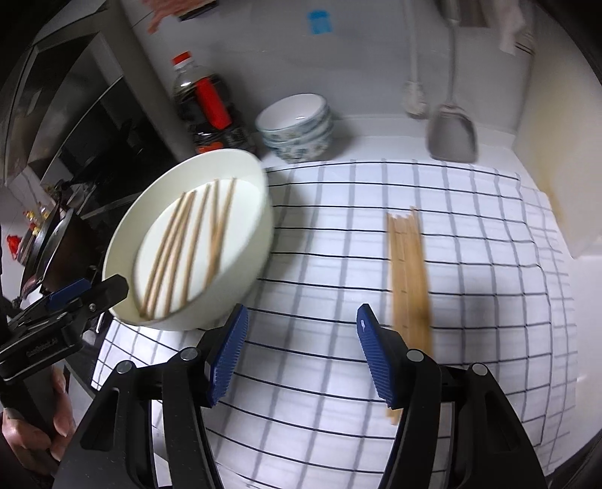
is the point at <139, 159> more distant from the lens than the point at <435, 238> Yes
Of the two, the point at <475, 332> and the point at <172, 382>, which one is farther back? The point at <475, 332>
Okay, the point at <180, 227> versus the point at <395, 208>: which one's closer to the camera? The point at <395, 208>
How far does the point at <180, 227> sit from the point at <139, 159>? 0.260 m
